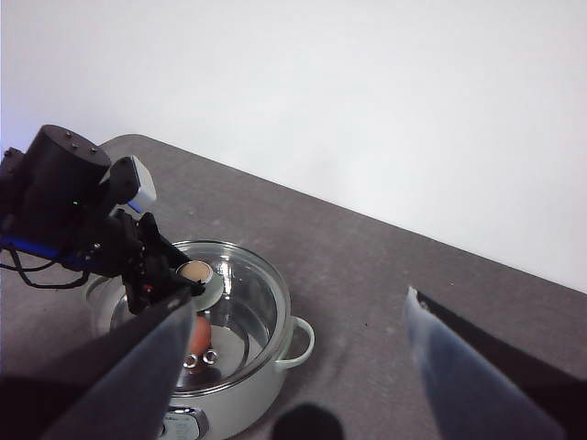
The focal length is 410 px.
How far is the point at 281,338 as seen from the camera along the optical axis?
19.62 inches

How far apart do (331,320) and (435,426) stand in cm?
21.5

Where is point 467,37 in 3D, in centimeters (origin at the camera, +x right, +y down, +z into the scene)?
(26.4, -28.8, 65.9)

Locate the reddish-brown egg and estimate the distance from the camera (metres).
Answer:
[204,331], 0.524 metres

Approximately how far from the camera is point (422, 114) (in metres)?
0.756

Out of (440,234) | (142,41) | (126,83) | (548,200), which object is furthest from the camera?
(126,83)

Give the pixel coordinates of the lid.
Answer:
[248,293]

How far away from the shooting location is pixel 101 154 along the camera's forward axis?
0.363 meters

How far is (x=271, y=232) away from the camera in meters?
0.855

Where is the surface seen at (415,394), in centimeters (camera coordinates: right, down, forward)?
(16.7, 25.6, 60.3)

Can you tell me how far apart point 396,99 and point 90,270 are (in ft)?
1.943

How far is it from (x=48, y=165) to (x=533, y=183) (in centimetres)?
73.3

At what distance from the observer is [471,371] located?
0.091m

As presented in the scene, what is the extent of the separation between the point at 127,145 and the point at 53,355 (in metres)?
0.619

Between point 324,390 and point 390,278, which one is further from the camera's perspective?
point 390,278

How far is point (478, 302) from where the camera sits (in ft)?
2.475

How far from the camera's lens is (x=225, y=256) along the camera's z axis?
0.599 m

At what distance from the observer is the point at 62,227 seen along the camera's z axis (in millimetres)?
355

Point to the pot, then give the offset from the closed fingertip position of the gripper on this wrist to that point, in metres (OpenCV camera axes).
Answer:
(267, 386), offset (-0.040, 0.176, 0.364)

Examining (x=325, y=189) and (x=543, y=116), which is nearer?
(x=543, y=116)
